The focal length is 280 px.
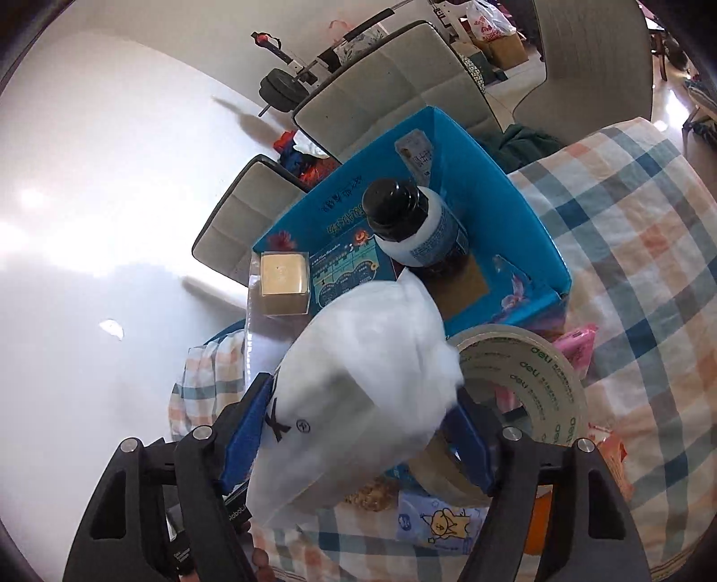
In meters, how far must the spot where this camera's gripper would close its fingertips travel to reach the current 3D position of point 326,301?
0.212

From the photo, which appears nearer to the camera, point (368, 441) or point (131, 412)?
point (368, 441)

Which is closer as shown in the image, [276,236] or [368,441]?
[368,441]

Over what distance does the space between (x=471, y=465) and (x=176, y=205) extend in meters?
1.106

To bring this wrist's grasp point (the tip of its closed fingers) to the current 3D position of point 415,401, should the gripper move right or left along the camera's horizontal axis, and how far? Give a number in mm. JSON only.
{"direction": "right", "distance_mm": 19}

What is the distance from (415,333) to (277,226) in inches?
12.59

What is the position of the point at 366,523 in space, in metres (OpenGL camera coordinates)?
(0.014, -0.280, -0.269)

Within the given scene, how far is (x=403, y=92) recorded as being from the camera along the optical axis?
0.450 metres

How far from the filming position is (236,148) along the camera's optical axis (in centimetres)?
119.2

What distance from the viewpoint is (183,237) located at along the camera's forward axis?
0.807 m

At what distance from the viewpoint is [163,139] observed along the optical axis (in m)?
0.820

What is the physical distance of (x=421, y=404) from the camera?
88mm

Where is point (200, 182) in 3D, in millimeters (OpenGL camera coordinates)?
(-650, 510, -944)

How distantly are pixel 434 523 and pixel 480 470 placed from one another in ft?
0.685

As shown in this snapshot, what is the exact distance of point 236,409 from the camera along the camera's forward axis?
0.085 m

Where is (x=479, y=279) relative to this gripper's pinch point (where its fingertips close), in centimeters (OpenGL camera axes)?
(13.0, 6.2, -14.1)

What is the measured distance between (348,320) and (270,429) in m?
0.054

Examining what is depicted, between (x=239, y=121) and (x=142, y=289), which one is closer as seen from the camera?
(x=142, y=289)

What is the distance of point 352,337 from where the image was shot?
3.78 inches

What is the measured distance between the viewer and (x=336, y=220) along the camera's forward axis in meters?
0.359

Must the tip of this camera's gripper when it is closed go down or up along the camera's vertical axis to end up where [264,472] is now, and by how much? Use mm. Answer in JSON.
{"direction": "down", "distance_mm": 40}

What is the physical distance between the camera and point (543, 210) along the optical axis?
0.758 ft

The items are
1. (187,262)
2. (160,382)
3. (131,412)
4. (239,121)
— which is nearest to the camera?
(131,412)

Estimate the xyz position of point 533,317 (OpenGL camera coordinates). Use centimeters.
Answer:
(10.8, -0.8, -14.2)

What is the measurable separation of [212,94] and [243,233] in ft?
4.362

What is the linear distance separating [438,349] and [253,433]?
0.245ft

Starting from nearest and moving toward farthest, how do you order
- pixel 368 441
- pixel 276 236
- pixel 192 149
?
1. pixel 368 441
2. pixel 276 236
3. pixel 192 149
